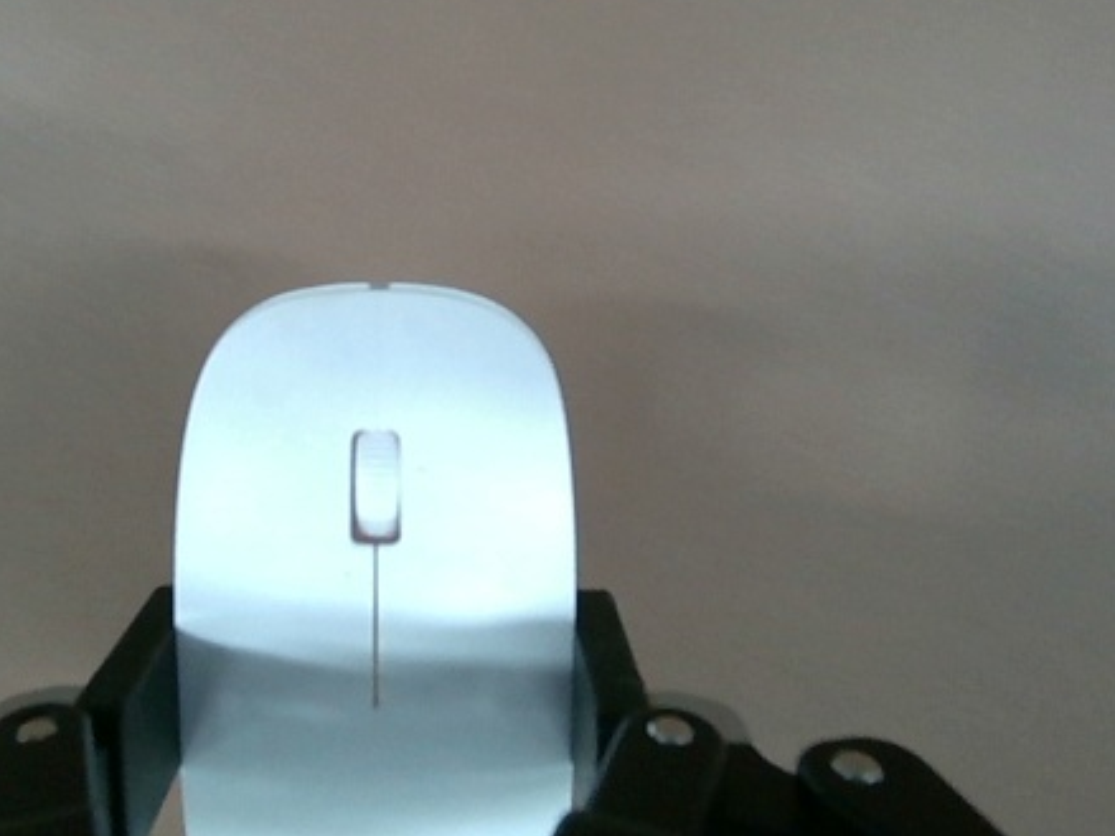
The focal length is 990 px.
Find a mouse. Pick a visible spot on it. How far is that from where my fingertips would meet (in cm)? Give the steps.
Where the fingertips would meet: at (380, 670), depth ≈ 16.4 cm
Mouse: at (374, 501), depth ≈ 13.9 cm
Forward = object depth - fingertip depth = 13.9 - 16.4 = -2.5 cm
Right of the fingertips ≈ 0.1 cm
Down from the fingertips ≈ -3.3 cm
Straight-line distance = √(forward² + right² + down²) = √((-2.5)² + 0.1² + (-3.3)²) = 4.1 cm
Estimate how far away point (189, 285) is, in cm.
24.5
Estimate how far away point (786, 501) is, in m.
0.25
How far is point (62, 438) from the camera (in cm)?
24.9
